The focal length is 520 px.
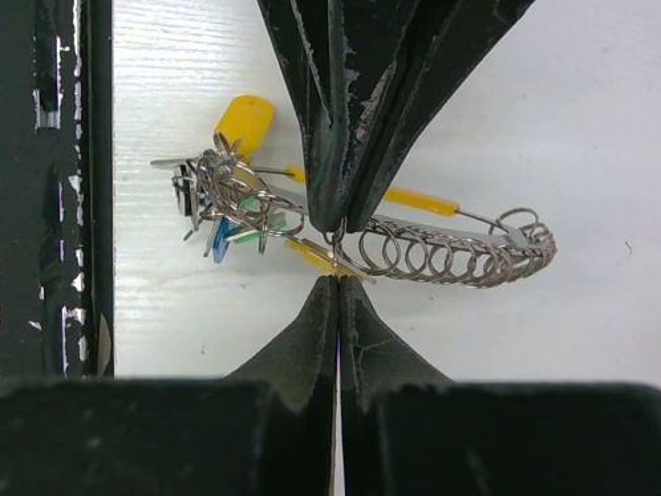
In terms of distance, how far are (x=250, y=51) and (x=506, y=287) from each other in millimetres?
197

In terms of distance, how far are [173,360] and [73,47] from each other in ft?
0.53

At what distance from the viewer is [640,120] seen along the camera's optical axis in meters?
0.31

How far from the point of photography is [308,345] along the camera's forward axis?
93 millimetres

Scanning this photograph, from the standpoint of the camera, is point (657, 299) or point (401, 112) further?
point (657, 299)

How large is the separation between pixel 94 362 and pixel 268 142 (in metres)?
0.14

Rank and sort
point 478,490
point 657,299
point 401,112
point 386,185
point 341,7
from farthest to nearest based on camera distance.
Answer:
point 657,299, point 386,185, point 401,112, point 341,7, point 478,490

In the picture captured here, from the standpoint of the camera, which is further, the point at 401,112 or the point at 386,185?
the point at 386,185

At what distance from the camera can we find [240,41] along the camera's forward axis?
26.3 centimetres

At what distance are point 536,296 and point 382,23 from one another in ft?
0.86

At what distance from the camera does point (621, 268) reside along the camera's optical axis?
1.057 feet

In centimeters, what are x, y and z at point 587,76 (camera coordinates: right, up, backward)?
(15.5, 10.4, -30.3)

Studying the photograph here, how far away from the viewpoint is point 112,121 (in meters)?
0.26

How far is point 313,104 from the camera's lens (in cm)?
13.5

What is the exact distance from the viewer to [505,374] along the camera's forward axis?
0.31 meters

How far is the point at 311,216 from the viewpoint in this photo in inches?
5.75

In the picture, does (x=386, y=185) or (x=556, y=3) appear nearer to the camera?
(x=386, y=185)

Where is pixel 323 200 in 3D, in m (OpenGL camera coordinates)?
(-0.002, 0.012, -0.133)

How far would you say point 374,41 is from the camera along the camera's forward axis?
0.301ft

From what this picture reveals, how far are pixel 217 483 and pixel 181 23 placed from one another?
26.7 centimetres

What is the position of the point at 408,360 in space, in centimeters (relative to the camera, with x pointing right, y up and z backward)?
(1.3, -1.9, -8.7)

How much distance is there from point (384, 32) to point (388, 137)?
0.03m

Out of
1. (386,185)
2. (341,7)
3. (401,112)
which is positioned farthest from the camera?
(386,185)
